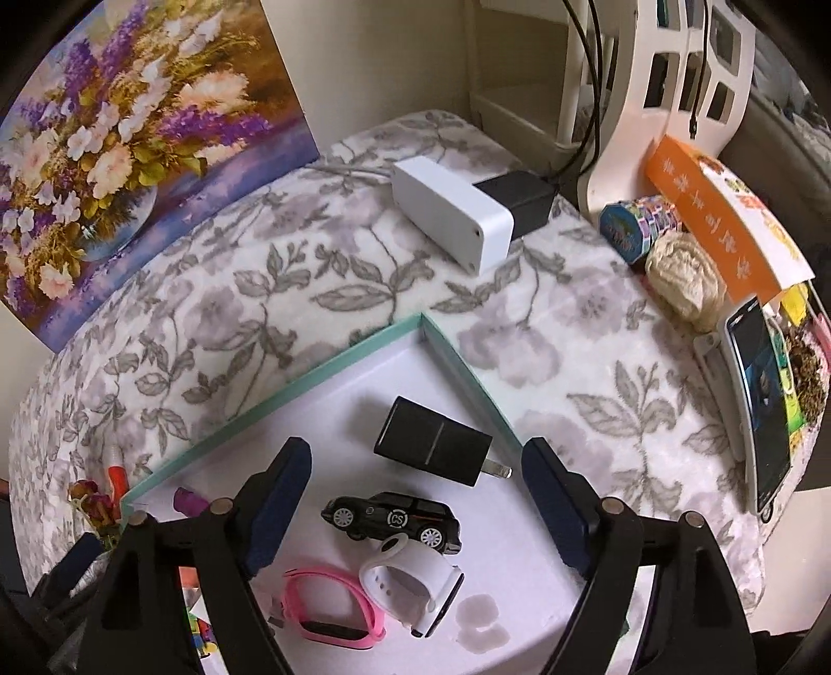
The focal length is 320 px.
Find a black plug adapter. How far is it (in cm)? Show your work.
Location: (433, 439)
Edges: (436, 475), (458, 422)
Apparent size = √((458 - 436)² + (475 - 422)²) = 57 px
Physical size ≈ 2.7 cm
Distance = focal length × physical size / apparent size = 320 × 2.7 / 57 = 15.2 cm
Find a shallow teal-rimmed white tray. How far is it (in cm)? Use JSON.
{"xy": [337, 363], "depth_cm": 18.3}
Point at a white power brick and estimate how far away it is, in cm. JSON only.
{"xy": [449, 213], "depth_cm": 20.2}
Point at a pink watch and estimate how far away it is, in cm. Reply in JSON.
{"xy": [332, 607], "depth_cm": 14.5}
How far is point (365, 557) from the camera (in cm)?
15.8
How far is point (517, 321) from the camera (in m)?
0.209
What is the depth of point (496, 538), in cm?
15.5
